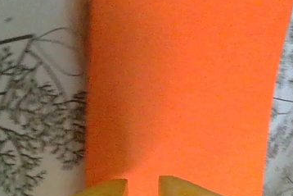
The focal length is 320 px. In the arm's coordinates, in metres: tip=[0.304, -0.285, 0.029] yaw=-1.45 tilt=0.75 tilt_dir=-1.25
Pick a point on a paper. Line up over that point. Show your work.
Paper: at (184, 92)
Spot straight below the gripper: (139, 189)
Gap right in the picture ≈ 0.014 m
Gap up in the picture ≈ 0.029 m
Picture right, in the arm's axes = (cos(yaw), sin(yaw)) = (cos(-1.45), sin(-1.45)) = (0.121, -0.993)
Picture up, in the arm's axes = (-sin(yaw), cos(yaw)) = (0.993, 0.121)
Move = gap right × picture right + gap up × picture up = 0.014 × (0.121, -0.993) + 0.029 × (0.993, 0.121) = (0.030, -0.010) m
Target = tip + move = (0.304, -0.285) + (0.030, -0.010) = (0.334, -0.295) m
Length of the move = √(0.030² + (-0.010)²) = 0.032 m
Already lined up (within 0.02 m)? 0.032 ≥ 0.02, so no
